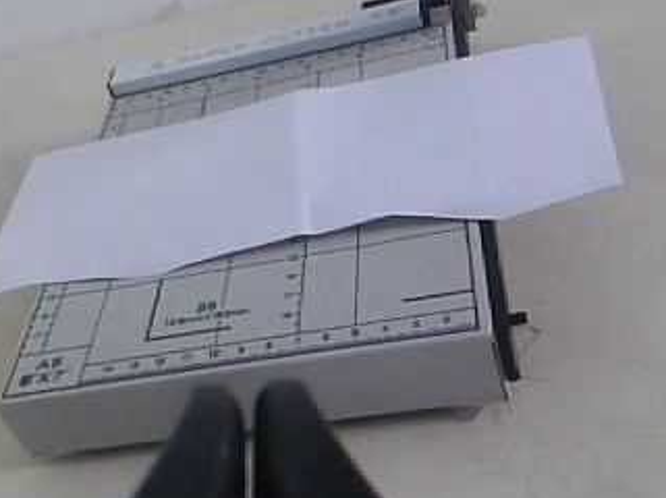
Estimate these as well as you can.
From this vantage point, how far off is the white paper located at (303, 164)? 16 inches
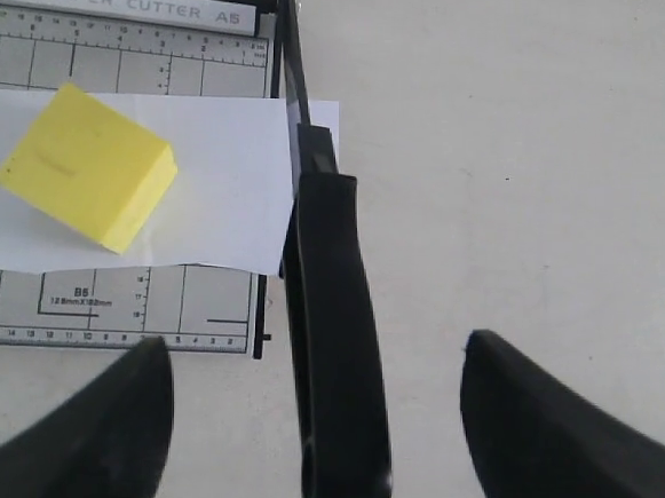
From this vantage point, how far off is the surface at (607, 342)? 16 inches
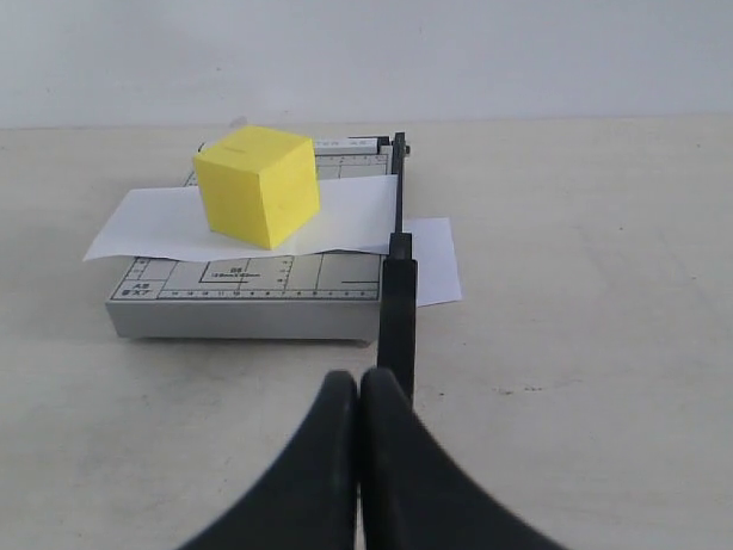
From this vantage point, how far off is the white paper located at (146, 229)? 17 inches
